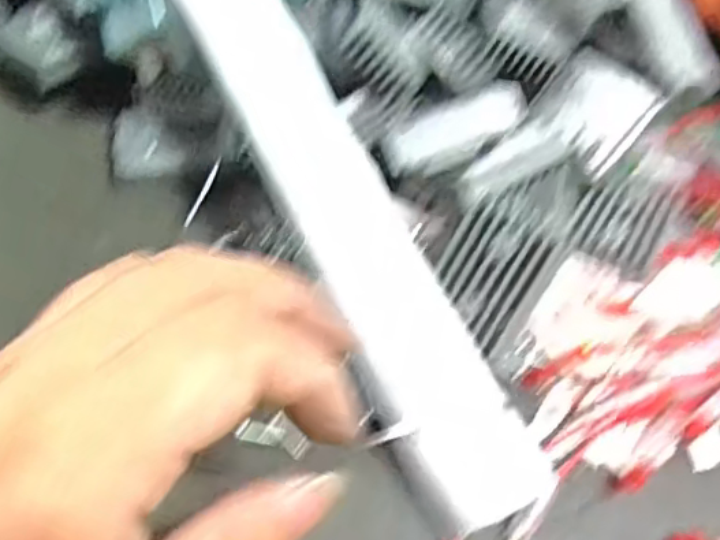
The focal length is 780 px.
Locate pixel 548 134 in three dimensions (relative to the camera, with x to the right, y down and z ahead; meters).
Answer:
(0.066, -0.048, 0.277)

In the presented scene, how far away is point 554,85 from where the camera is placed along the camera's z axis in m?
0.293

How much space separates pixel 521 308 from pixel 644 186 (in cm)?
7.3

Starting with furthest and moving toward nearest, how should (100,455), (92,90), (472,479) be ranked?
(92,90) > (472,479) > (100,455)

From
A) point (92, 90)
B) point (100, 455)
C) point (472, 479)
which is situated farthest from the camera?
point (92, 90)

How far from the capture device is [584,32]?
1.001ft

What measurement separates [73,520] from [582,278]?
0.184 metres

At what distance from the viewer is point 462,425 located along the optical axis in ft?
0.731

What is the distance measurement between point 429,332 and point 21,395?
12.1 centimetres

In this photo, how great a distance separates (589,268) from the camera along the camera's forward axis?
10.36 inches

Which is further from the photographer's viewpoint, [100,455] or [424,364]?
[424,364]

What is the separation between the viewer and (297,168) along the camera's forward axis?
0.775ft

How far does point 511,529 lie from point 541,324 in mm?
68

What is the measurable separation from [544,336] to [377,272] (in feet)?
0.220

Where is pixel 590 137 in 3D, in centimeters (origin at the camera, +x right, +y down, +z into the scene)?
(8.2, -4.7, 28.1)

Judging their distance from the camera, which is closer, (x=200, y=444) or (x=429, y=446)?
(x=200, y=444)

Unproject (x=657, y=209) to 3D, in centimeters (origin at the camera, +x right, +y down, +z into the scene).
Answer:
(10.3, -2.1, 27.7)

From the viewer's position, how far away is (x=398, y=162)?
0.265 m

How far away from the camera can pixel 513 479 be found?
219 millimetres

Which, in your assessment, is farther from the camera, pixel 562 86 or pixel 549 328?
pixel 562 86

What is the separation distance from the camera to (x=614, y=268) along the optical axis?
0.860ft

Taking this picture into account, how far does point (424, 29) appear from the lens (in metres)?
0.284
